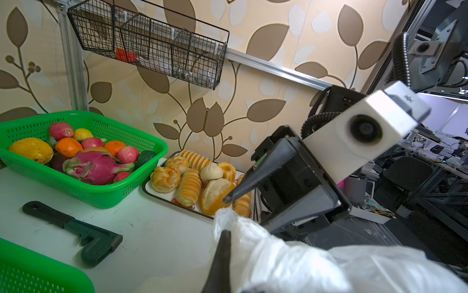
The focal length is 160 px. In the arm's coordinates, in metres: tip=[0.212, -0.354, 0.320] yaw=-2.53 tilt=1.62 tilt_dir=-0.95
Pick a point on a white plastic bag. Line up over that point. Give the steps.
White plastic bag: at (272, 266)
Where the gripper would land: (232, 240)
Error right in the image ≈ 0.011 m
Error up in the image ≈ -0.025 m
Image right, in the arm's axes = (cos(yaw), sin(yaw)) = (cos(-2.53), sin(-2.53)) = (-0.819, -0.574)
Image up, in the arm's axes = (-sin(yaw), cos(yaw)) = (0.574, -0.819)
Move = error right * image right + error up * image up = 0.011 * (-0.819, -0.574) + (-0.025) * (0.574, -0.819) = (-0.023, 0.014) m
Goal = tip + move = (0.212, -0.354) + (-0.023, 0.014) = (0.189, -0.340) m
Distance to move = sqrt((-0.023)^2 + 0.014^2) = 0.027 m
Already lined up (within 0.02 m)? 0.027 >= 0.02, so no
